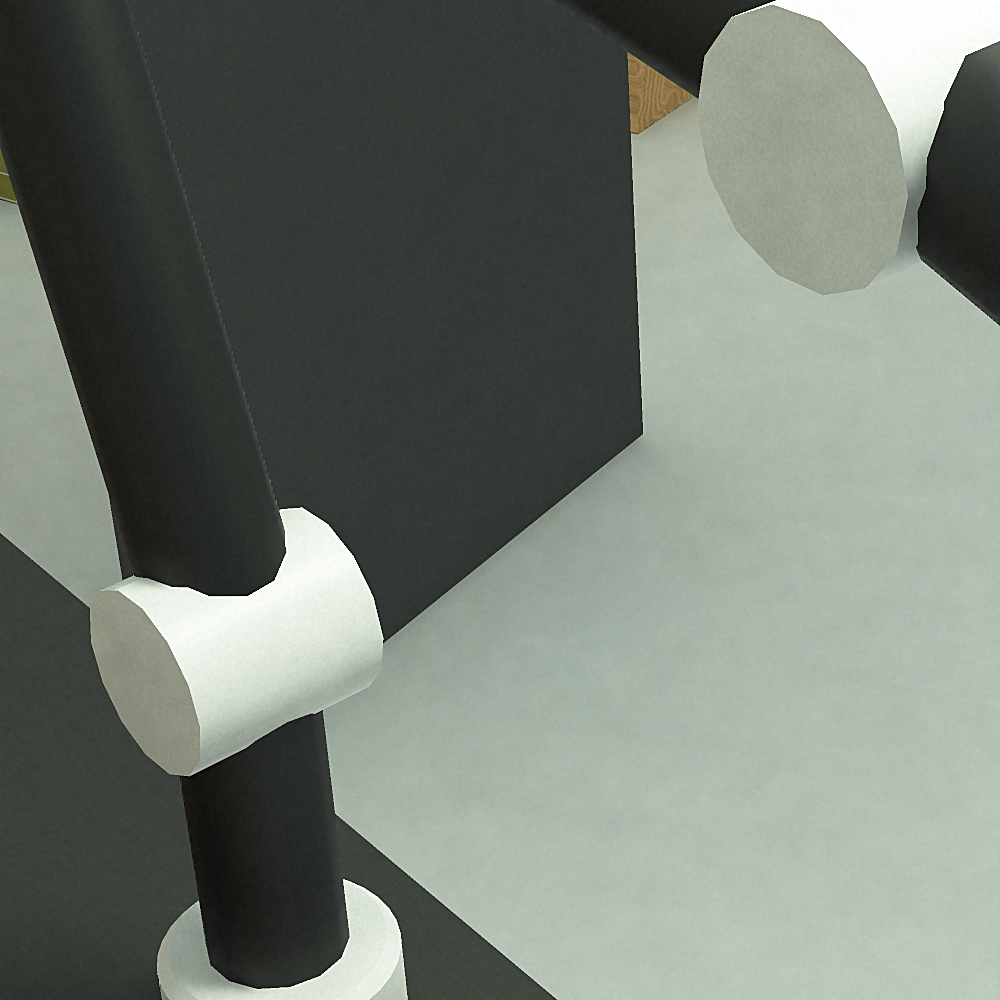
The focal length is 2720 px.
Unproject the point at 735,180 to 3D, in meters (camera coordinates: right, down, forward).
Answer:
(0.045, -0.061, 0.519)

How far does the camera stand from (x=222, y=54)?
5.866 feet

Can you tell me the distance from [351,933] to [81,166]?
9.90 inches

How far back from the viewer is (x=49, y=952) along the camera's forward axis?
864 millimetres

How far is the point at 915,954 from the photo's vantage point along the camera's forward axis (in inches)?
70.44

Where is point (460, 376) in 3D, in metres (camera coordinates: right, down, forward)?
(-0.031, -0.096, 2.121)

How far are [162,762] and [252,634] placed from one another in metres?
0.050

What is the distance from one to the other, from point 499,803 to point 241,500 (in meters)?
1.250

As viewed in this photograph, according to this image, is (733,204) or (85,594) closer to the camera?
(733,204)

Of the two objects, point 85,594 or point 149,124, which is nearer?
point 149,124

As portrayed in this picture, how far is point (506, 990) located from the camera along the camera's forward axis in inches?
32.89

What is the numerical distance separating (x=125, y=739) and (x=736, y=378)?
61.24 inches

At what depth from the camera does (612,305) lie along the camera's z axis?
2.281m

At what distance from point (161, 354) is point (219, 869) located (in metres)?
0.156

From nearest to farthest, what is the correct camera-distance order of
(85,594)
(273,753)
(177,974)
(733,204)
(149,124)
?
1. (733,204)
2. (149,124)
3. (273,753)
4. (177,974)
5. (85,594)

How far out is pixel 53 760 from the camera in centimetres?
95.2

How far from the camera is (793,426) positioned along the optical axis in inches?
93.86

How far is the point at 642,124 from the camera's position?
293.1 centimetres

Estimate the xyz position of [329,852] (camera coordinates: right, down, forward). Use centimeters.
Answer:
(-4.9, 10.1, 78.1)

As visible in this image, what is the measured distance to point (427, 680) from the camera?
209.0cm

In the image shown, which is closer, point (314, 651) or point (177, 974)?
point (314, 651)

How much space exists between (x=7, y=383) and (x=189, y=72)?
2.745 ft

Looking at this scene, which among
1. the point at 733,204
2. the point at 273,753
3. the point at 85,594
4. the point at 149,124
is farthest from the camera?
the point at 85,594
